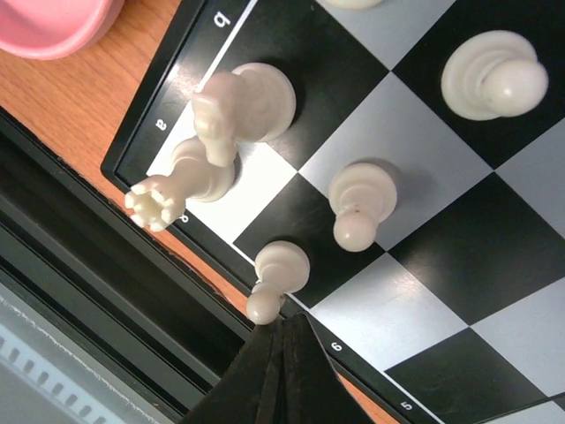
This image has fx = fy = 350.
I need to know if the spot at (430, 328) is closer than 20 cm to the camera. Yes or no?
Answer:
Yes.
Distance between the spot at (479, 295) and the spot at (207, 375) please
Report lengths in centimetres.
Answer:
12.8 cm.
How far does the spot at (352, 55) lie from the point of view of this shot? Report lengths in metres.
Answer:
0.074 m.
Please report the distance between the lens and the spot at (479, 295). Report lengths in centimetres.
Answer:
8.9 cm.
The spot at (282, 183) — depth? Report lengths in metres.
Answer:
0.091 m.
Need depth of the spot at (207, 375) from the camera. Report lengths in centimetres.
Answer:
16.4 cm.
